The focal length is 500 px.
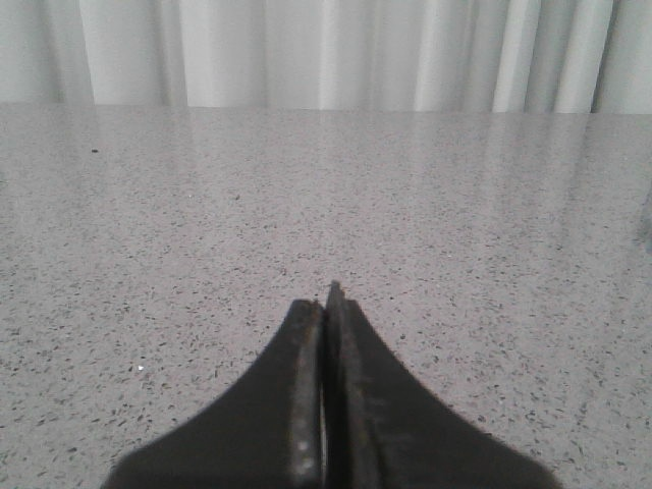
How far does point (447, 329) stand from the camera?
0.802 feet

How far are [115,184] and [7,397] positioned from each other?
0.24 metres

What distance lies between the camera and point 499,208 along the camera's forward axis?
37.8 cm

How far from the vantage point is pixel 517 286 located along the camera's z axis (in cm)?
28.0

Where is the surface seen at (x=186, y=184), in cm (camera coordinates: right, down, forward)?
(-11.6, -3.1, 41.6)

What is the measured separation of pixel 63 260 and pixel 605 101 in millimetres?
687

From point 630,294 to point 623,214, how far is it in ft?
0.39

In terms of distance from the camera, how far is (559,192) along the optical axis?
16.12 inches

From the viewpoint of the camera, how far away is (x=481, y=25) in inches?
25.61

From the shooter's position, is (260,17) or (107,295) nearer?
(107,295)

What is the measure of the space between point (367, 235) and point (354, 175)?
0.396ft

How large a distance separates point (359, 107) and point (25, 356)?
1.790 feet

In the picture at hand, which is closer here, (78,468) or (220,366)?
(78,468)

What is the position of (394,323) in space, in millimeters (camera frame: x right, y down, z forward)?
(34, 50, 248)

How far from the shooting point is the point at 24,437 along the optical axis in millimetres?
184

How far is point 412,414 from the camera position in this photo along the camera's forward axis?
0.227ft

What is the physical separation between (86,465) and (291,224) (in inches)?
7.95

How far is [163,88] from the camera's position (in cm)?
69.3

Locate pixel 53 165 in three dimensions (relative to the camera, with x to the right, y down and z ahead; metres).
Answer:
(-0.249, -0.051, 0.458)

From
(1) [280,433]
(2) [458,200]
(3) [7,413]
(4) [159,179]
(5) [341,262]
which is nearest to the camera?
(1) [280,433]

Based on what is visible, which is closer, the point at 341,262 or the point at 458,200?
the point at 341,262

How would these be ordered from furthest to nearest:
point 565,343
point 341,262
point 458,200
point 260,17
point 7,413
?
point 260,17, point 458,200, point 341,262, point 565,343, point 7,413

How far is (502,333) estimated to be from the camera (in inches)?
9.51
